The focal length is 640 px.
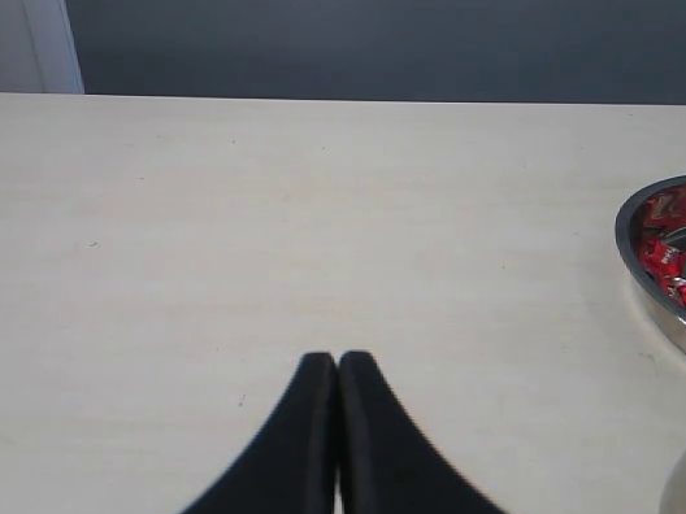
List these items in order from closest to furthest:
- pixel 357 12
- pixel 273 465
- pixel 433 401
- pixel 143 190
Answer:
pixel 273 465
pixel 433 401
pixel 143 190
pixel 357 12

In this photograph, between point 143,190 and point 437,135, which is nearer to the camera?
point 143,190

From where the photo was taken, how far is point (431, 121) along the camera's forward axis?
25.86 inches

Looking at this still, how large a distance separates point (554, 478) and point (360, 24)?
2.220ft

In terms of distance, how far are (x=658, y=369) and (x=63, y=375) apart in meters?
0.34

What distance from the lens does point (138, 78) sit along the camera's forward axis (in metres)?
0.89

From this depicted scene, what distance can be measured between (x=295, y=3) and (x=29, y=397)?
0.64 meters

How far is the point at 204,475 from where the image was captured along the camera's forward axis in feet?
1.03

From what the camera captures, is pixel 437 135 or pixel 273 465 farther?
pixel 437 135

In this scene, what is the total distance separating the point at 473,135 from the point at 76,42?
56.5 centimetres

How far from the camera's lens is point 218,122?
25.00 inches

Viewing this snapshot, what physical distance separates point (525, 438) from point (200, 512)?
302 millimetres

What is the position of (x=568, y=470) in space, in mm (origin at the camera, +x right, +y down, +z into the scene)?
(112, 106, 328)

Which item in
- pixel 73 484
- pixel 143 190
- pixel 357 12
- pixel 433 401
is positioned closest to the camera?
pixel 73 484

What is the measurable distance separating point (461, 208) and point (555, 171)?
0.11 m

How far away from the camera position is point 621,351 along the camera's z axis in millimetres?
401

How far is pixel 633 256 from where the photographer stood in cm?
41.1

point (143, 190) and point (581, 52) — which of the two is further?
point (581, 52)

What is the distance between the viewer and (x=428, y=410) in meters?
0.35

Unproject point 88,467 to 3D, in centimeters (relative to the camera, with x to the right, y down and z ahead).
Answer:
(-12.3, 10.2, 31.5)

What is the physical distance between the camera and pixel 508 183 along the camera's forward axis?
1.840ft

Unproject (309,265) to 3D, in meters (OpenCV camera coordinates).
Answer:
(-0.024, 0.006, 0.456)

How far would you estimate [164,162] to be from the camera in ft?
1.86
